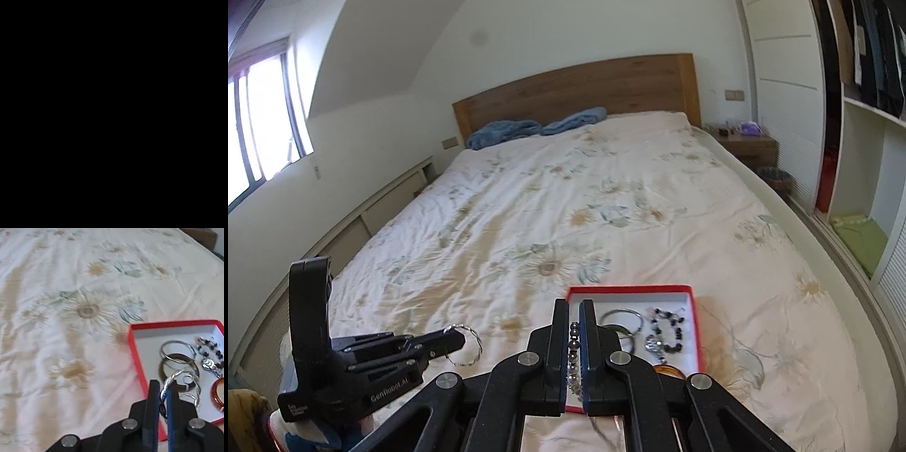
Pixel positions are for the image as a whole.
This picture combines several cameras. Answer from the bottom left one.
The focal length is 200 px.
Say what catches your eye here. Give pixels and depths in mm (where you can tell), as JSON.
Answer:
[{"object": "bedside table", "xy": [198, 231], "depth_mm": 1452}, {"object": "twisted silver bangle", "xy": [182, 377]}, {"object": "beaded bracelet", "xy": [213, 348]}, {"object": "floral bedspread", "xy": [55, 311], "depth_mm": 433}]

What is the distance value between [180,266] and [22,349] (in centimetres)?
55.8

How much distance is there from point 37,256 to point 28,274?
5.13 inches

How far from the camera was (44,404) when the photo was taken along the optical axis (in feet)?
0.968

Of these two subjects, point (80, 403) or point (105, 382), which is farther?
point (105, 382)

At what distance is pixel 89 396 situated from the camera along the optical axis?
30.7 centimetres

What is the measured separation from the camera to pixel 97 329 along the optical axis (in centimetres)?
40.0

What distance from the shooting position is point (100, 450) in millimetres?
65

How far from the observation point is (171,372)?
0.332 m

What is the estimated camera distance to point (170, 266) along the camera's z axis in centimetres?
61.6

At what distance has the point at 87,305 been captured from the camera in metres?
0.446

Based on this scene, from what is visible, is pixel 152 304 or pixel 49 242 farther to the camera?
pixel 49 242

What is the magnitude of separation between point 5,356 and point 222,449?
39.7cm

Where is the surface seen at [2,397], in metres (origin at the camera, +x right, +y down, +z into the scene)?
(-0.202, 0.100, 0.299)

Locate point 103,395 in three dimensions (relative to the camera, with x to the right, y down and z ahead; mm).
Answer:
(-16, 90, 309)

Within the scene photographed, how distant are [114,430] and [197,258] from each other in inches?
31.11

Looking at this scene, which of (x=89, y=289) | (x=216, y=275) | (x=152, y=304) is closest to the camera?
(x=152, y=304)

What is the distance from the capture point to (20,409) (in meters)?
0.289
